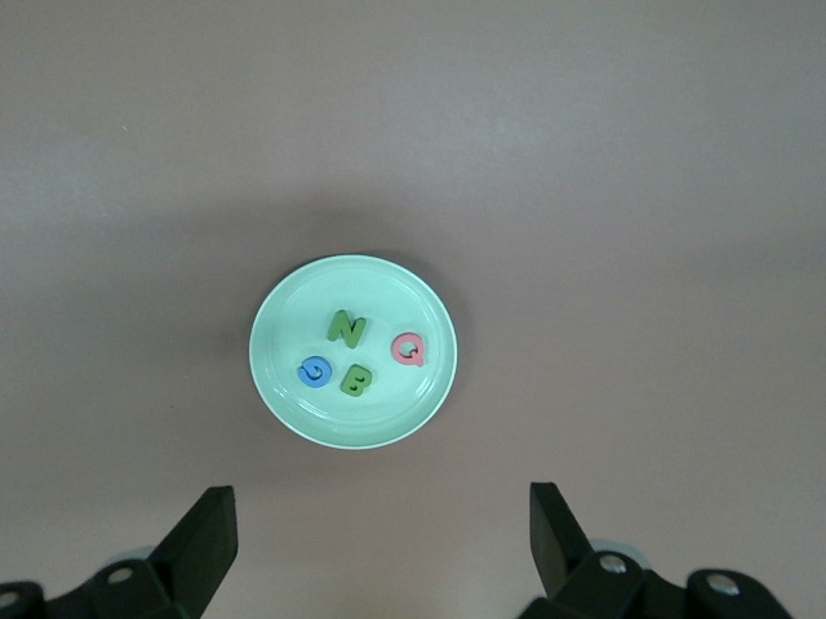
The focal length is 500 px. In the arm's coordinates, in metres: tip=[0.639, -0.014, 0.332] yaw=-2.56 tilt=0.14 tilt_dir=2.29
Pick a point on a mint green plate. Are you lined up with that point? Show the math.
Mint green plate: at (377, 290)
Where the gripper would land: (393, 287)
Gap right in the picture ~ -0.016 m
Gap up in the picture ~ -0.004 m
Picture right, in the arm's axes = (cos(yaw), sin(yaw)) = (cos(-2.56), sin(-2.56)) = (-0.836, -0.549)
Picture up, in the arm's axes = (-sin(yaw), cos(yaw)) = (0.549, -0.836)
Move = gap right * picture right + gap up * picture up = -0.016 * (-0.836, -0.549) + (-0.004) * (0.549, -0.836) = (0.011, 0.012) m
Goal = tip + move = (0.639, -0.014) + (0.011, 0.012) = (0.650, -0.002) m
Distance to move = sqrt(0.011**2 + 0.012**2) = 0.016 m
Lined up (within 0.02 m)? 0.016 < 0.02, so yes
